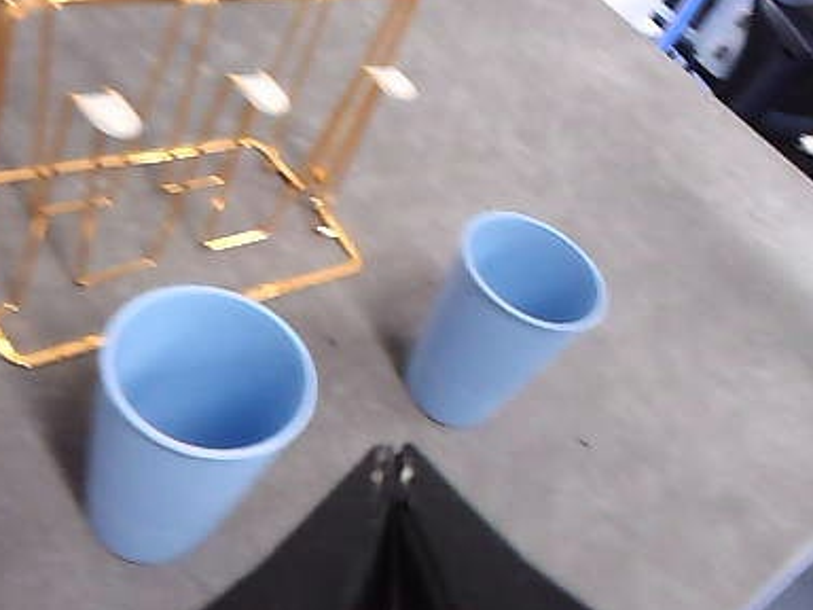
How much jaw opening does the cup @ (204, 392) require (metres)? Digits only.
0.08
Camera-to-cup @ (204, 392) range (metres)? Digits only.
0.42
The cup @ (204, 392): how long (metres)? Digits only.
0.11
